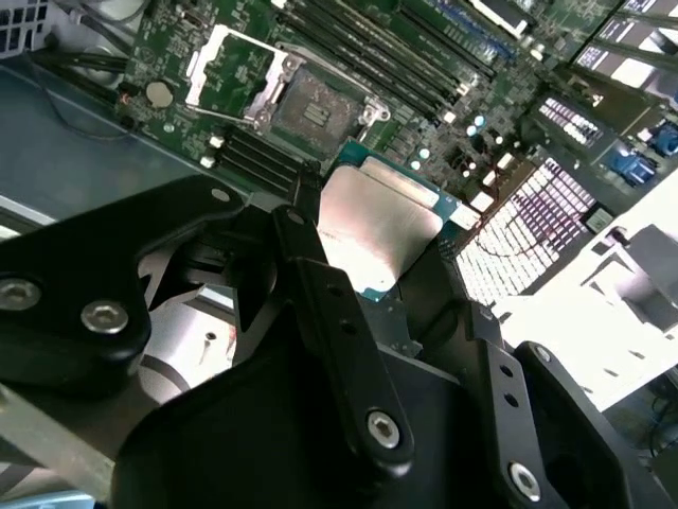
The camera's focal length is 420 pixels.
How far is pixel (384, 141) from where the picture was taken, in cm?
35.1
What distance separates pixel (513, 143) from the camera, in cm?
34.7
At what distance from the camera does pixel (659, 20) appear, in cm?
26.3
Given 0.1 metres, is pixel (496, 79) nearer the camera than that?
No
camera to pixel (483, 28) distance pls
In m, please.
0.289
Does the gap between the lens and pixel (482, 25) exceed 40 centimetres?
No
